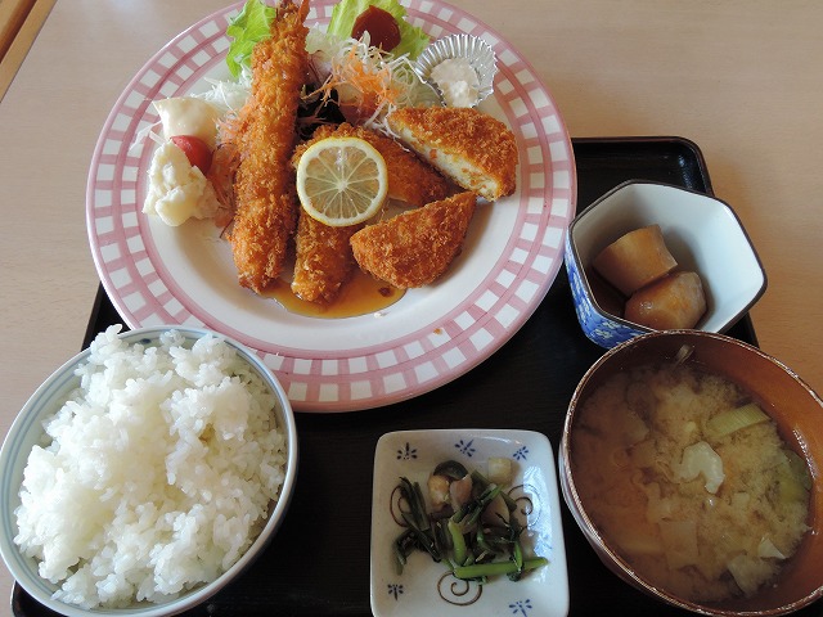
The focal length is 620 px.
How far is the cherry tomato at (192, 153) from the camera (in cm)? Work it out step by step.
Endpoints: (175, 135), (206, 174)
Actual span ≈ 3.2 cm
Span in pixels = √((206 − 175)² + (174 − 135)²) = 50 px
Depth = focal length × actual span / span in pixels = 620 × 3.2 / 50 = 39.7 cm
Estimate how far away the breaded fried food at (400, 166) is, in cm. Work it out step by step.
Endpoints: (300, 144), (450, 194)
Actual span ≈ 10.1 cm
Span in pixels = √((450 − 300)² + (194 − 144)²) = 158 px
Depth = focal length × actual span / span in pixels = 620 × 10.1 / 158 = 39.6 cm
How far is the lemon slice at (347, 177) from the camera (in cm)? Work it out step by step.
Endpoints: (295, 182), (388, 182)
Actual span ≈ 5.5 cm
Span in pixels = 388 − 295 = 93 px
Depth = focal length × actual span / span in pixels = 620 × 5.5 / 93 = 36.7 cm
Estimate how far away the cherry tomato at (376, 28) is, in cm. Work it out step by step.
Endpoints: (354, 21), (400, 40)
Actual span ≈ 3.4 cm
Span in pixels = √((400 − 354)² + (40 − 21)²) = 50 px
Depth = focal length × actual span / span in pixels = 620 × 3.4 / 50 = 42.2 cm
